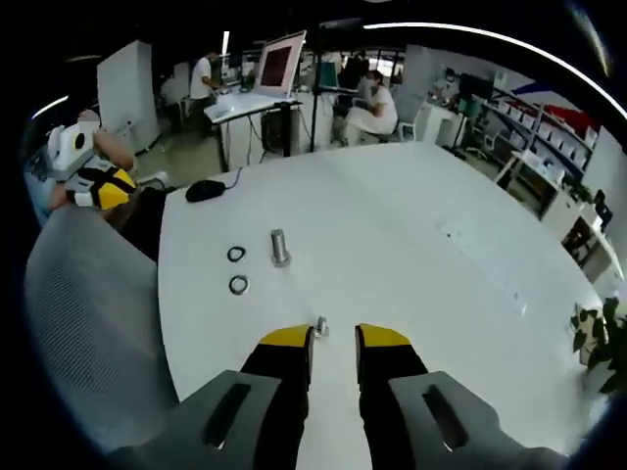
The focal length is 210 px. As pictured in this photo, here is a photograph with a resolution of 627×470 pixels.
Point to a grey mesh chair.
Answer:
[88,323]

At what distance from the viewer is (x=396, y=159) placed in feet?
2.264

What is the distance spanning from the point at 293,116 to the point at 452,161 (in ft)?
5.531

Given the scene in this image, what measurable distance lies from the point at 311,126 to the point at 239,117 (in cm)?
163.7

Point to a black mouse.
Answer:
(205, 189)

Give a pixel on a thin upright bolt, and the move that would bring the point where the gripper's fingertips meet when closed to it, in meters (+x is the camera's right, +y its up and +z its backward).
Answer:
(320,327), offset (-0.019, -0.063, -0.114)

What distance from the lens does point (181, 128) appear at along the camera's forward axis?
2948 mm

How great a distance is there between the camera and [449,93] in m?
3.069

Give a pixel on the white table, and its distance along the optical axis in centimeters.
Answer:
(411, 224), 43.1 centimeters

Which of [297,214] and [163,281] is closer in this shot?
[163,281]

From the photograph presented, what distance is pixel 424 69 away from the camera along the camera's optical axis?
3.595m

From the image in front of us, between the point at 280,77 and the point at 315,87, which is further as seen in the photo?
the point at 315,87

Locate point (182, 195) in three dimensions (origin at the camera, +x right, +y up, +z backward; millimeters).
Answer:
(-402, 107, -466)

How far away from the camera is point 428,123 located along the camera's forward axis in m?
2.646

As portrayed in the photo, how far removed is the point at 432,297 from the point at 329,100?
211.6cm

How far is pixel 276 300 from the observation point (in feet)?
0.949

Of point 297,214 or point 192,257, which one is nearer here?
point 192,257

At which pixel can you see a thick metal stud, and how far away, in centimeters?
[280,248], 30.9 centimeters

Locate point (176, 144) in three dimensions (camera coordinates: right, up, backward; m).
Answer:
(-2.733, 1.621, -2.758)

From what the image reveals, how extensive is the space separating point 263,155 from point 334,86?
105.4 centimetres

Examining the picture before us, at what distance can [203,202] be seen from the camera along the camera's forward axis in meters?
0.447

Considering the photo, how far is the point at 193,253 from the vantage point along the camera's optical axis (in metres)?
0.335
